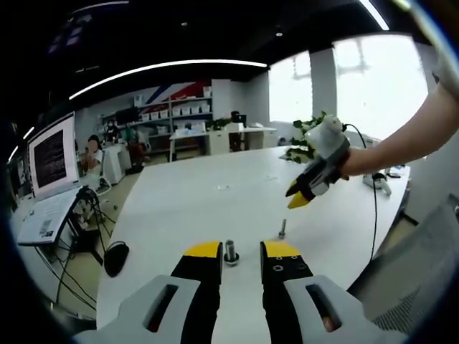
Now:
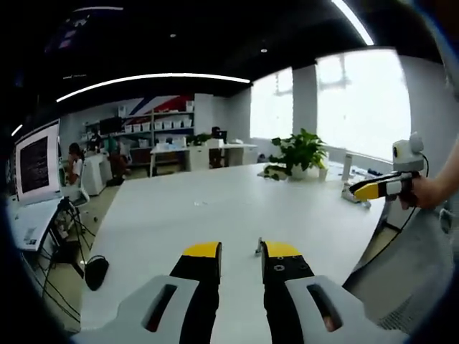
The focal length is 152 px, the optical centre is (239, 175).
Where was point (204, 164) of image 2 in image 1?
[224, 148]
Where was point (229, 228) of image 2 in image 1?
[250, 212]
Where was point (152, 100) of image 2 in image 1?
[168, 88]
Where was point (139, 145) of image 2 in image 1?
[158, 132]
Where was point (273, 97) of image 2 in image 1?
[291, 81]
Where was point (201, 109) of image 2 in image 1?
[219, 94]
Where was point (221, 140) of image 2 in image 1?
[240, 124]
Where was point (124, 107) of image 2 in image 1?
[140, 97]
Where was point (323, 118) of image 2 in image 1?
[343, 102]
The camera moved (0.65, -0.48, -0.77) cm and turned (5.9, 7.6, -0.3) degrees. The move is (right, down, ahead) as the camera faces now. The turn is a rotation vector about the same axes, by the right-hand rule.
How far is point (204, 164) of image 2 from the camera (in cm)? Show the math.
Same point in image 1: (224, 148)
Lens distortion: small
Corrected for the turn = (224, 148) rotated by (-5.9, -7.6, 0.3) degrees = (204, 163)
Shift in y = 163 - 164 = -1 px, too small to triangulate
Depth ≈ 314.3 cm
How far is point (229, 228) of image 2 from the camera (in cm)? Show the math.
Same point in image 1: (250, 212)
Lens distortion: small
Corrected for the turn = (250, 212) rotated by (-5.9, -7.6, 0.3) degrees = (230, 229)
Shift in x = 230 - 229 = 1 px, too small to triangulate
Depth ≈ 49.6 cm
